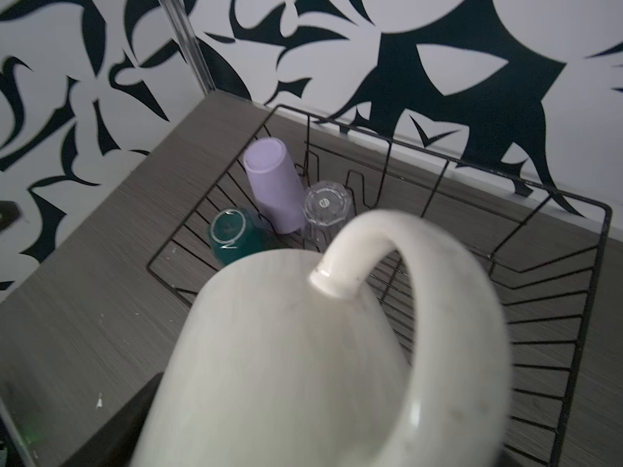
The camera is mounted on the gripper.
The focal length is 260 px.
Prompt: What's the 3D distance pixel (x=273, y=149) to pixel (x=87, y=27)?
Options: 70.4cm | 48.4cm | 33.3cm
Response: 48.4cm

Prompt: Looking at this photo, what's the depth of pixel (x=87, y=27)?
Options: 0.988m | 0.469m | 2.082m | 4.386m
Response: 0.469m

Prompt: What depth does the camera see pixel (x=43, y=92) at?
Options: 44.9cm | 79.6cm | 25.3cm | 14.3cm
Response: 44.9cm

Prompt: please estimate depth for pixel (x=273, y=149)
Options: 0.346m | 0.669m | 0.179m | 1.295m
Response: 0.346m

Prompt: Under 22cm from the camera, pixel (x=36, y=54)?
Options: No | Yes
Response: No

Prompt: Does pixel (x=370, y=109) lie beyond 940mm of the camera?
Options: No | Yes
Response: No

